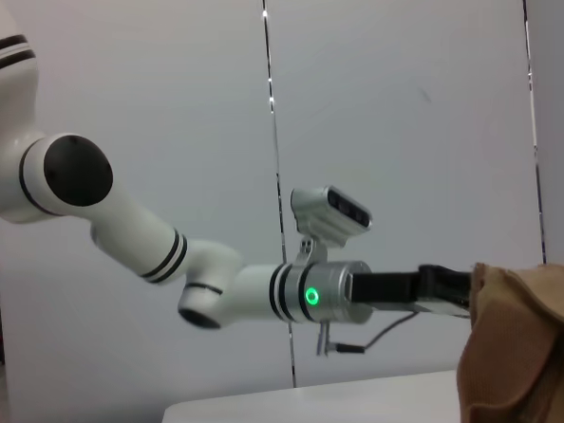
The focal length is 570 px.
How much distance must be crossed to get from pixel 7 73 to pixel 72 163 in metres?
0.085

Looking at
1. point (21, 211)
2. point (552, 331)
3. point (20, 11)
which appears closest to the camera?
point (552, 331)

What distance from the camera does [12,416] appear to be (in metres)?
0.823

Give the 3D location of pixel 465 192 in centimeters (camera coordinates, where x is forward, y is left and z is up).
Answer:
(89.4, -28.5, 3.0)

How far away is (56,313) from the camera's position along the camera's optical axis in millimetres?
828

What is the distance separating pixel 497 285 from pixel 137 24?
26.68 inches

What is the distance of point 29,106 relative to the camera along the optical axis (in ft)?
1.598

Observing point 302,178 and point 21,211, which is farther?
point 302,178

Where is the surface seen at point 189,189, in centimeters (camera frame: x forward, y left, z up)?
(86.2, 13.9, 3.4)

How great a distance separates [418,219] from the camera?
88.9cm

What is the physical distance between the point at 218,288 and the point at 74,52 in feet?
1.530

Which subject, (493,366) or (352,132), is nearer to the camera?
(493,366)

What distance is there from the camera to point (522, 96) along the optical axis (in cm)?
89.7

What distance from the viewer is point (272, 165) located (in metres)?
0.871

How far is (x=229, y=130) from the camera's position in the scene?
864mm

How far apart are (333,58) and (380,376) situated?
1.614 feet

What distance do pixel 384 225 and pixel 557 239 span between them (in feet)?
0.844

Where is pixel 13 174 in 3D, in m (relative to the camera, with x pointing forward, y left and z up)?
(0.476, 0.219, 0.030)

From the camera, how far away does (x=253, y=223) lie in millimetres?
871

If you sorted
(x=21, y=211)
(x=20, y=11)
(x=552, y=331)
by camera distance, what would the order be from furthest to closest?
(x=20, y=11)
(x=21, y=211)
(x=552, y=331)

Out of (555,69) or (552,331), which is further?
(555,69)

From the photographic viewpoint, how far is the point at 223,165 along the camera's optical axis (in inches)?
34.07

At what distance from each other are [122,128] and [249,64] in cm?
21.1
